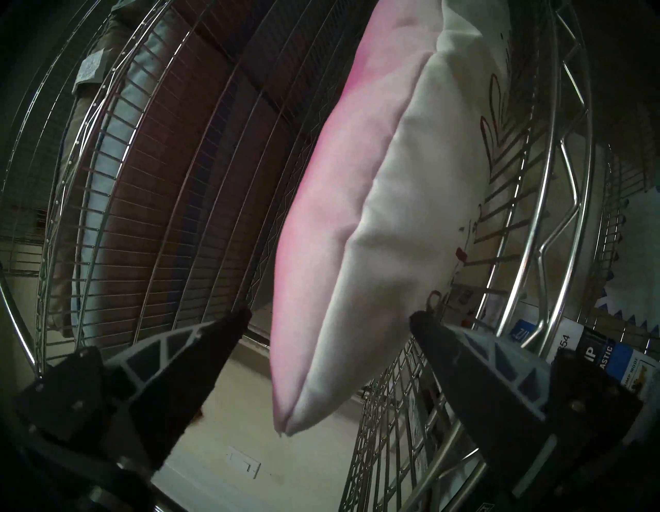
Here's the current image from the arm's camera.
Under 14 inches from the camera, the spot at pixel (192, 462)? Yes or no? Answer: no
distance from camera to the spot at pixel (115, 221)? Report lengths in inches. Just the number. Answer: 10.1
what depth is the spot at pixel (92, 292) at
Report lengths in inches. Just the number. Answer: 10.0
How far does the camera sit from the spot at pixel (236, 208)? Report lengths in inches. Just the number. Answer: 18.2
Compare the depth of the spot at pixel (520, 387) and the spot at pixel (140, 71); which is closer to the camera? Answer: spot at pixel (520, 387)
What depth does the camera see the spot at pixel (225, 133) at? Report lengths in inches. Just the number. Answer: 14.7
Calculate the distance from the spot at pixel (520, 387) to the spot at pixel (140, 71). Report lengths in inches. Just the number. Answer: 14.6
